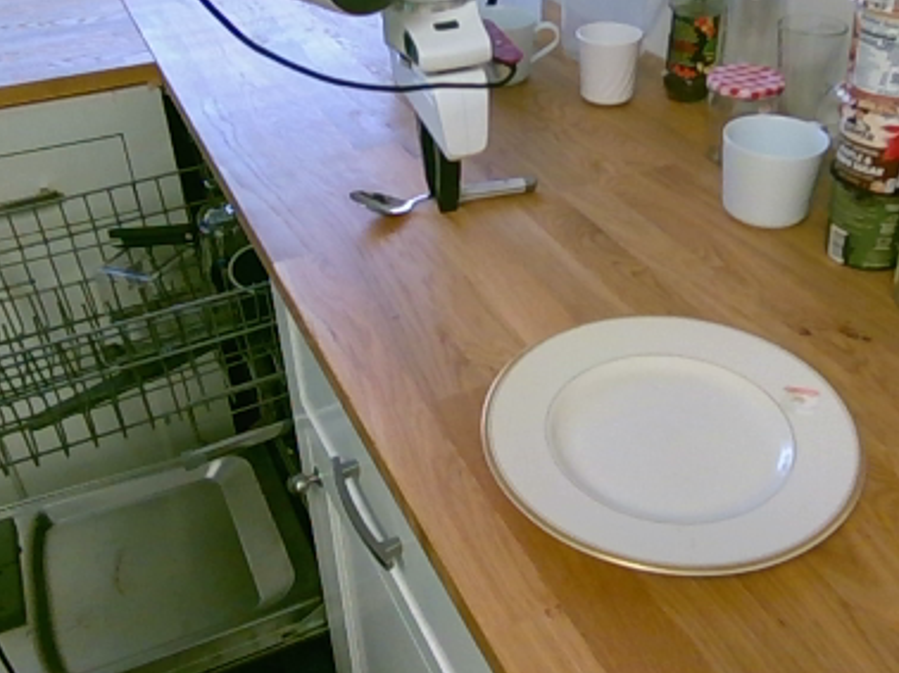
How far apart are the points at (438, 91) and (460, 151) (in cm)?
5.6
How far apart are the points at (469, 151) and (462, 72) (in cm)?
6.7
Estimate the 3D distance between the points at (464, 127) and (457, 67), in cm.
5.1
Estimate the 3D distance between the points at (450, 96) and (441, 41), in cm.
4.6
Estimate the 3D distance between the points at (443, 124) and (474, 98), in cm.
3.4
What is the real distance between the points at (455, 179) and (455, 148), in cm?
9.2
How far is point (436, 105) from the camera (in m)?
0.775
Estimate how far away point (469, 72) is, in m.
0.782
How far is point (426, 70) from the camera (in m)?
0.764
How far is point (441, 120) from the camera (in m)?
0.781
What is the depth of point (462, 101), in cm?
77.9
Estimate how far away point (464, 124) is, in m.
0.788
